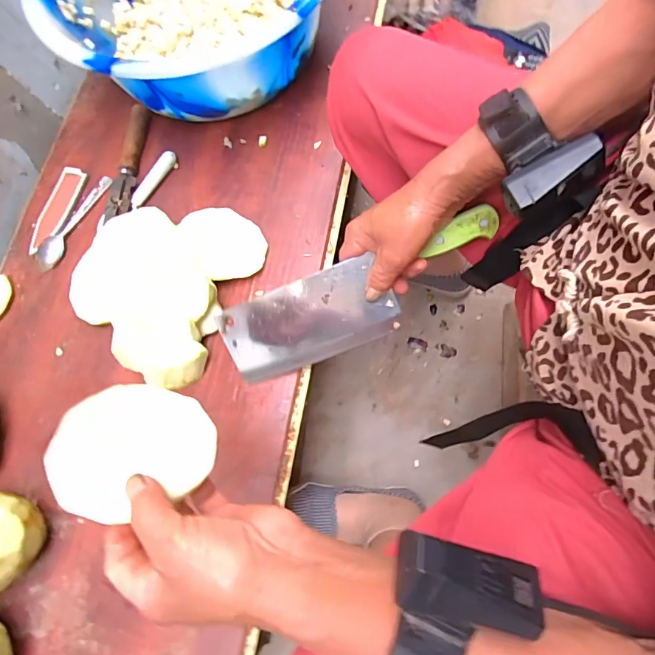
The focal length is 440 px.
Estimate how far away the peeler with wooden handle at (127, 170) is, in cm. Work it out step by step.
Edge pixels: (140, 104), (115, 217)
Actual span ~ 14.5 cm
Span in pixels = sqrt((140 - 115)**2 + (217 - 104)**2) = 116 px
Depth = focal length * actual span / span in pixels = 440 * 14.5 / 116 = 55.0 cm
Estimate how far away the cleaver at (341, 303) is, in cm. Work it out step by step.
Edge pixels: (222, 339), (499, 225)
Actual span ~ 29.8 cm
Span in pixels = sqrt((499 - 222)**2 + (339 - 225)**2) = 300 px
Depth = focal length * actual span / span in pixels = 440 * 29.8 / 300 = 43.7 cm
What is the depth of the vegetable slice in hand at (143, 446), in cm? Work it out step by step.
Edge pixels: (44, 454), (216, 454)
Actual span ~ 11.1 cm
Span in pixels = 216 - 44 = 172 px
Depth = focal length * actual span / span in pixels = 440 * 11.1 / 172 = 28.4 cm
